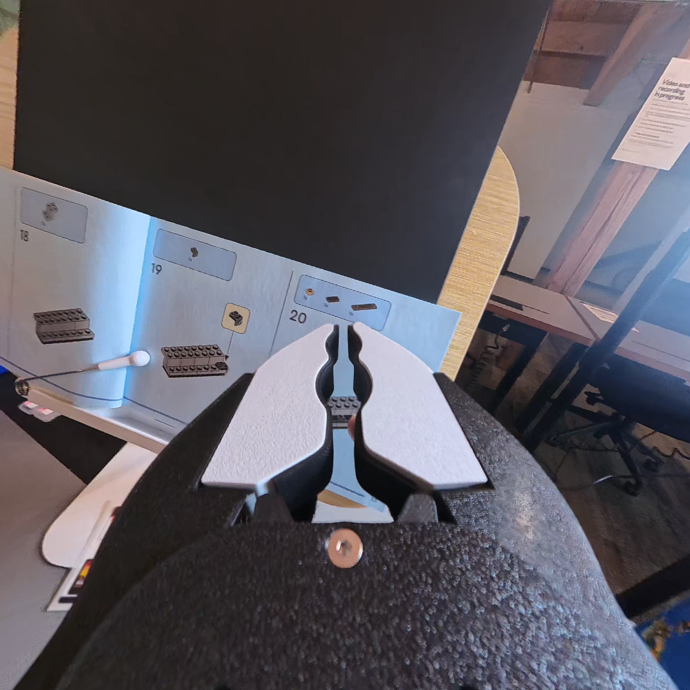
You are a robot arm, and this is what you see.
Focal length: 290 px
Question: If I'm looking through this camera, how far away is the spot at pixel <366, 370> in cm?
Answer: 9.7 cm

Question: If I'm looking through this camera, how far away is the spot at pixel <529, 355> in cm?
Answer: 154.0 cm

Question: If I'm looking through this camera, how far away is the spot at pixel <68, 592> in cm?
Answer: 22.8 cm

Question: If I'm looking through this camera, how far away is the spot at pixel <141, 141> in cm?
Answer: 16.8 cm

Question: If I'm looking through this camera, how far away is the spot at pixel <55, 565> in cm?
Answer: 24.1 cm

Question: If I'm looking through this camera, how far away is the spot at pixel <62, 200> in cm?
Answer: 16.6 cm

